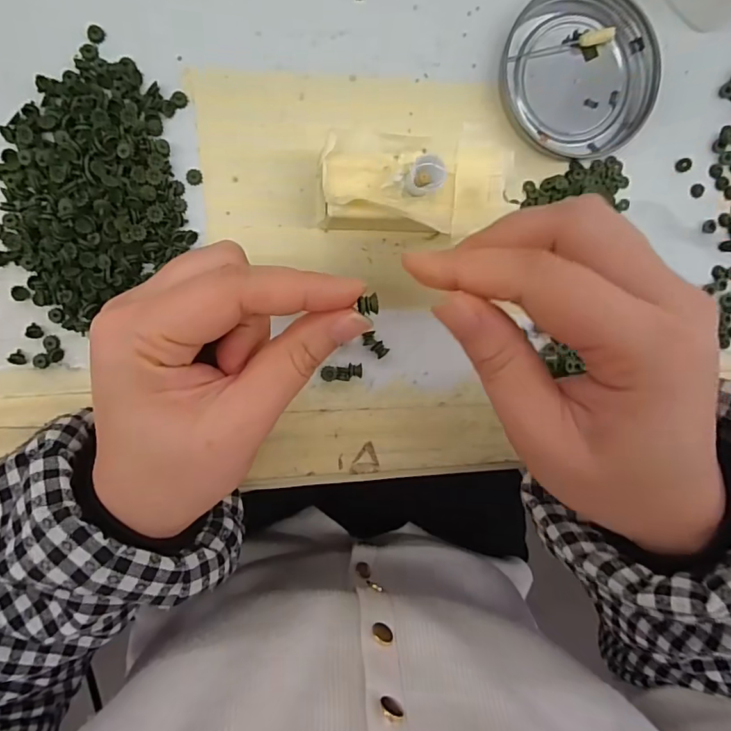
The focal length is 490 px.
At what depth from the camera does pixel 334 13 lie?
0.751ft

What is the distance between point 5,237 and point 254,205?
0.112 metres

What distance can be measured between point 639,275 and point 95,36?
0.240 meters

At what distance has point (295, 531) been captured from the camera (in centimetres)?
37.8

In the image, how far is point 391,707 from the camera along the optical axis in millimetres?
204

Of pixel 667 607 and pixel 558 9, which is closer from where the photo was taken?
pixel 667 607

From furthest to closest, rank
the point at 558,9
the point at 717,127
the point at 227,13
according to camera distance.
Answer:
the point at 717,127
the point at 558,9
the point at 227,13

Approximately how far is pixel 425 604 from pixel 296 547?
0.424ft

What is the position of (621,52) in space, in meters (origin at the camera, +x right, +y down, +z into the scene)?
(0.127, -0.157, 0.256)

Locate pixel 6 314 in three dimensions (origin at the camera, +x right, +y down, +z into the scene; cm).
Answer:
(-16.4, -2.3, 21.3)

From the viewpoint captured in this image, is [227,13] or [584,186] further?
[584,186]

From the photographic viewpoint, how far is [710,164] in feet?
0.894

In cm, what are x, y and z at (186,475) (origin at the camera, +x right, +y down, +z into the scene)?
(-6.0, 3.7, 16.1)

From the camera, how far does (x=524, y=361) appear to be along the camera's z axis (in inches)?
6.30

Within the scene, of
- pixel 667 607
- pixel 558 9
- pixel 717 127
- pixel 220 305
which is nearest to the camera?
pixel 220 305

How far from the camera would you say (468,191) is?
216mm

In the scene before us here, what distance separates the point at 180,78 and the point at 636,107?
0.739 ft

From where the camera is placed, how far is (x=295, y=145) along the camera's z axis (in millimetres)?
232

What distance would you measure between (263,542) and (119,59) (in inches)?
12.38

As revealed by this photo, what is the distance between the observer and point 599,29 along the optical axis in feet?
0.819

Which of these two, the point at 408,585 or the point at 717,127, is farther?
the point at 408,585

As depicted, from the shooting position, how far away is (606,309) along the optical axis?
14.1cm

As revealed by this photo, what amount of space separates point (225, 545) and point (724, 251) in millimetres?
298
